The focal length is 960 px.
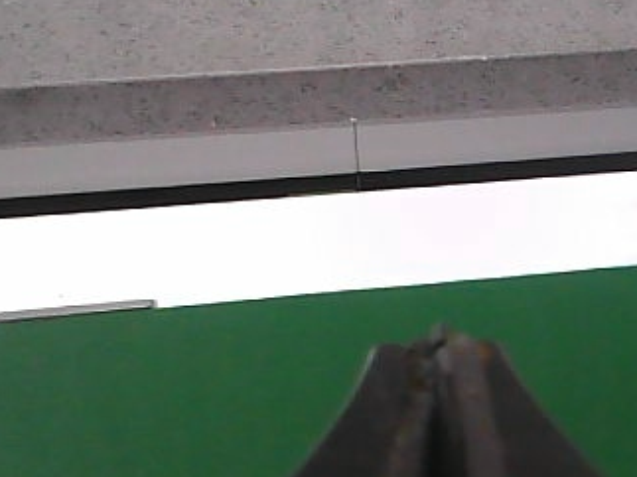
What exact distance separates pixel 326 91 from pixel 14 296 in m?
0.211

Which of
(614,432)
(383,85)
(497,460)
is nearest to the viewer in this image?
(497,460)

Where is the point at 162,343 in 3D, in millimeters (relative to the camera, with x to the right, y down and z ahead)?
(-67, 46, 439)

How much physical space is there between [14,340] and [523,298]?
8.92 inches

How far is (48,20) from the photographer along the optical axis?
63.6cm

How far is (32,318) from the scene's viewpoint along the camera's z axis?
46.0cm

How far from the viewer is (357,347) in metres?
0.424

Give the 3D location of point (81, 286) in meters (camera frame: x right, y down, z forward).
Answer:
(-0.134, 0.027, 0.578)

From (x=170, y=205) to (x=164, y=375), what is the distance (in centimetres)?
22.6

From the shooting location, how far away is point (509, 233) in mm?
574

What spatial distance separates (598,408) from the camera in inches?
15.03

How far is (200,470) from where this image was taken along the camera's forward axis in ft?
1.264

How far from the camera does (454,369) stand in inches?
4.21

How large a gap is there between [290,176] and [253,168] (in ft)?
0.080

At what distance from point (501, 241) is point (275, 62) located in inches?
6.73

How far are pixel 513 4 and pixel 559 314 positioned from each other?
254 mm

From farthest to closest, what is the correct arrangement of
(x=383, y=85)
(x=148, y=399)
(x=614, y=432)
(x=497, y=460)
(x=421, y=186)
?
(x=421, y=186) > (x=383, y=85) > (x=148, y=399) > (x=614, y=432) > (x=497, y=460)

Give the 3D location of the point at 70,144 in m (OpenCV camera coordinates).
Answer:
(-0.149, -0.057, 0.607)

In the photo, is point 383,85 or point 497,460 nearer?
point 497,460

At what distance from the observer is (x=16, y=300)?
0.575 metres

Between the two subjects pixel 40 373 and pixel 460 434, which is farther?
pixel 40 373

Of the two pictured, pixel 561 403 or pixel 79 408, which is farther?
pixel 79 408

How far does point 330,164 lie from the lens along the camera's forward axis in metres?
0.617
